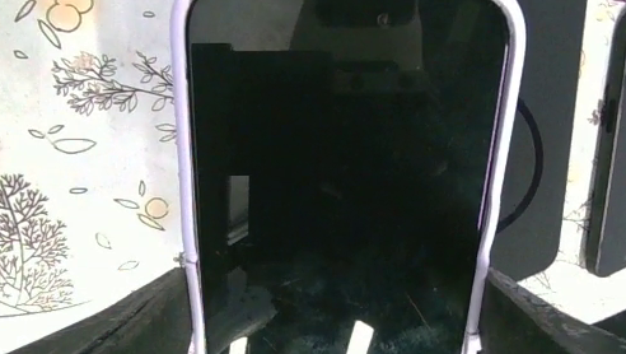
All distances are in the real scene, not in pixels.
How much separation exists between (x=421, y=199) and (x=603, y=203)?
0.683ft

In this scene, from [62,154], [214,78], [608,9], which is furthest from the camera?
[608,9]

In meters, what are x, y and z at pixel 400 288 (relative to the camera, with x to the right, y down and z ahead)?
(0.022, 0.028, 0.134)

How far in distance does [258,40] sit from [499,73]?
0.051 metres

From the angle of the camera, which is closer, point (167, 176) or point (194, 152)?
point (194, 152)

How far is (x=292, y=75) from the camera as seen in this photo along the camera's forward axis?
0.117 meters

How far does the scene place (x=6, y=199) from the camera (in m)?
0.161

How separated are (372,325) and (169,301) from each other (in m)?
0.051

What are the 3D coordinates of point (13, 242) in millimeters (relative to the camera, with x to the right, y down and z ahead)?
(-88, 20, 165)

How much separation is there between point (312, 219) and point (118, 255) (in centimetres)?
8.3

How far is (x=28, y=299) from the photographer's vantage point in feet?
0.561

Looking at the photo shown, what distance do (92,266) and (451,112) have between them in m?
0.124

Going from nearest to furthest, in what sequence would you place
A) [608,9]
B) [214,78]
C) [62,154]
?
[214,78] → [62,154] → [608,9]

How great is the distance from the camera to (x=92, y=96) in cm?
16.4

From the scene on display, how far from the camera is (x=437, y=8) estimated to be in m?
0.113

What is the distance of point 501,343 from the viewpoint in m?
0.119

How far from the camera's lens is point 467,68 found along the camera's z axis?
0.116m

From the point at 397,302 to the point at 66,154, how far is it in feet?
0.344

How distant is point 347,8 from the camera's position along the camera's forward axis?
0.113 metres

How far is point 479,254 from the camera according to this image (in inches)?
5.14

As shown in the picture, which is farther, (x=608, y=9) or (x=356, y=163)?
(x=608, y=9)

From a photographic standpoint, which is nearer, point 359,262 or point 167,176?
point 359,262

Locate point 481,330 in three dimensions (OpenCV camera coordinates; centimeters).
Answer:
(4.4, 4.0, 13.7)
